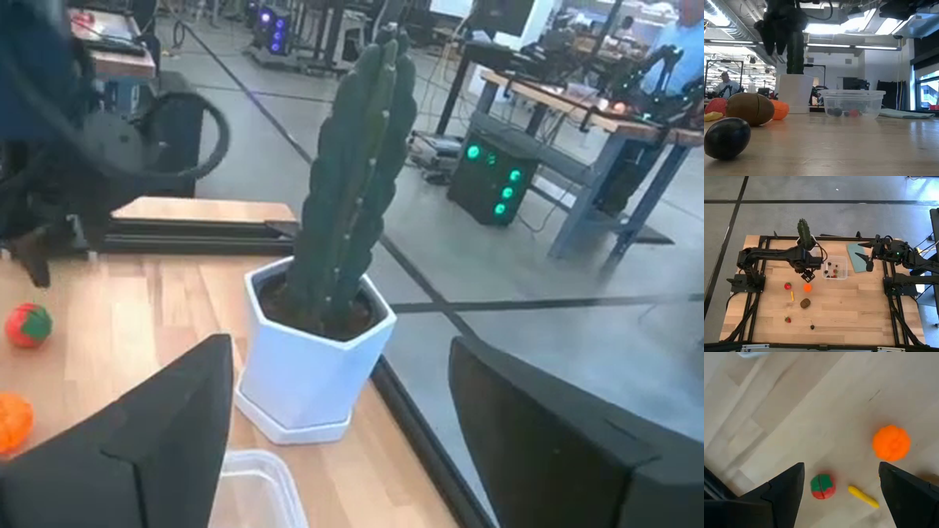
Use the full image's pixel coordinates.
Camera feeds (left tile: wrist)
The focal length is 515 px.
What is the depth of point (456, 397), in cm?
9.9
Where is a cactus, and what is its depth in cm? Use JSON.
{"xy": [355, 174], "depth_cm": 38.1}
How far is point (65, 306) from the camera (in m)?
0.597
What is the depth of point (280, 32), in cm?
590.6
